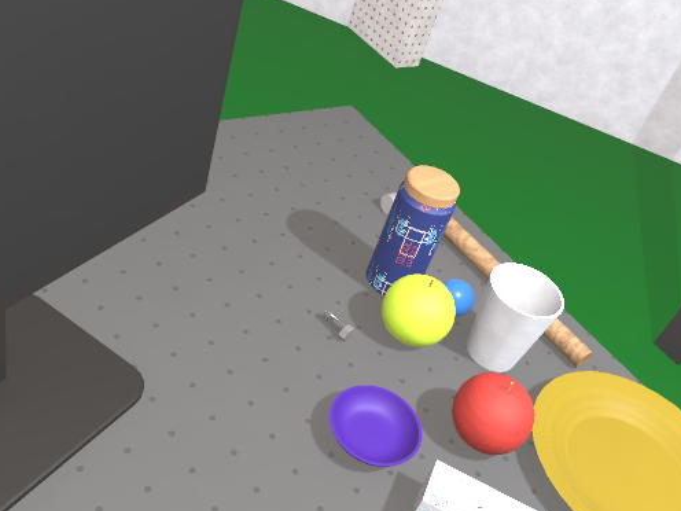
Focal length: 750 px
[request] Estimate how far from the lens the plate at 637,469 is. (Unit: cm) Format: JSON
[reply] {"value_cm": 75.5}
[request] What's the distance from my viewpoint to the spot at 297,350, in cm? Format: JSON
[reply] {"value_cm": 75.7}
[request] Which lies at the greater depth: the bowl at 375,426 or the spot at 10,482? Format: JSON
[reply] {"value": "bowl at 375,426"}
[request] Depth reading at the cup at 510,326, in cm? Format: JSON
[reply] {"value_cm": 75.7}
[request] Guess how far the spot at 106,379 is from the lens. (Unit: cm) Format: JSON
[reply] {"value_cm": 65.9}
[request] Let me know the depth of the spot at 85,276. (Unit: cm) Format: JSON
[reply] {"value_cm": 75.5}
[request] Estimate the depth separation of the spot at 537,260 relative to the jar at 413,227. (Unit: cm) Format: JSON
[reply] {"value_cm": 169.2}
